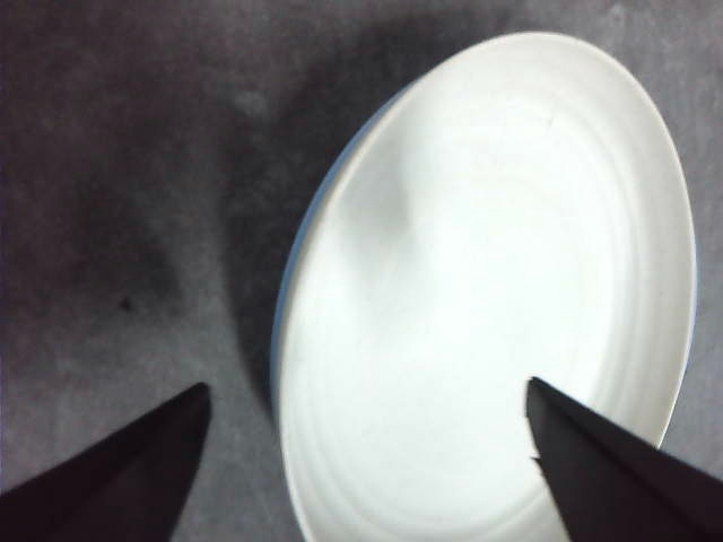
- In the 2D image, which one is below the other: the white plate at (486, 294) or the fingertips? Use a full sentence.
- The fingertips appear below the white plate at (486, 294) in the 2D image.
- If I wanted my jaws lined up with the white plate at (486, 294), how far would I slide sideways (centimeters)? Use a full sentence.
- Centering the tool tip on the white plate at (486, 294) calls for a sideways translation of 4.4cm right.
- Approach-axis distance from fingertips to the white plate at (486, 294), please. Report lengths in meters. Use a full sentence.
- Ignoring sideways offset, the white plate at (486, 294) is ahead of the fingertips along the approach axis by 0.077m.
